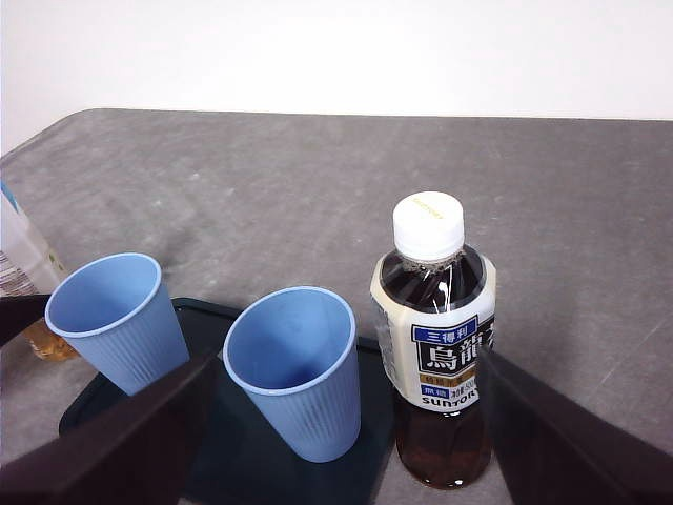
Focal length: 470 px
(1) Can you estimate how wide the dark tea bottle at pixel (436,337) actually is?
(1) 29 mm
(2) 8 mm
(3) 15 mm
(4) 56 mm
Solution: 4
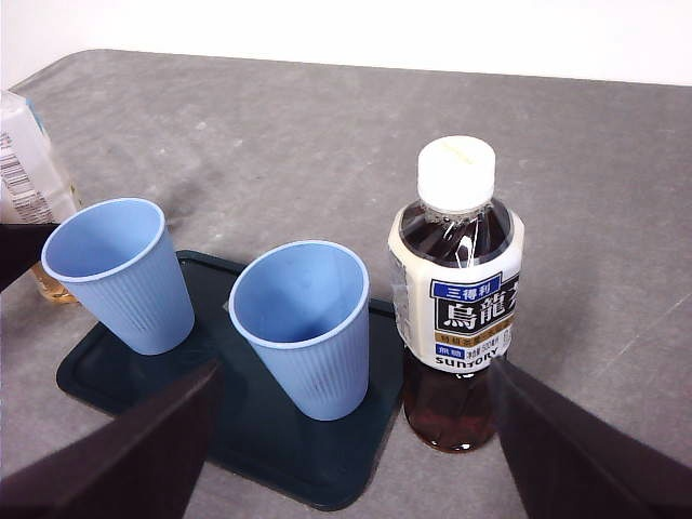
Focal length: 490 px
(2) Can you estimate how wide the dark bottle at pixel (456,314) actually is?
(1) 22 mm
(2) 14 mm
(3) 56 mm
(4) 35 mm
Solution: 3
